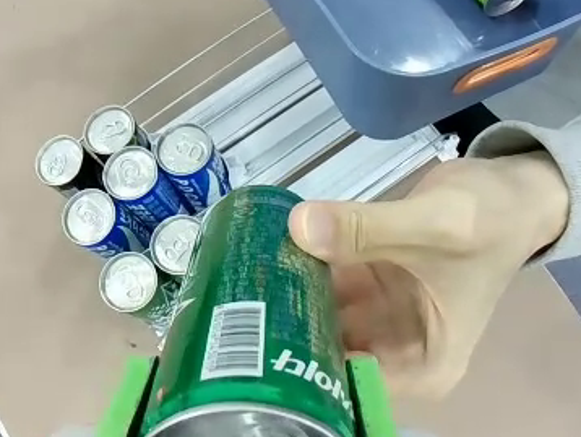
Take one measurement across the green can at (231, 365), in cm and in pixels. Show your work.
Real size ≈ 4.2 cm
Opposite edges: (164, 348), (350, 396)
Size in pixels = √((350 − 164)² + (396 − 348)²) = 192 px
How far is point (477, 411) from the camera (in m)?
0.541
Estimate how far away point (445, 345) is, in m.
0.227
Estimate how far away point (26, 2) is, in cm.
76.8
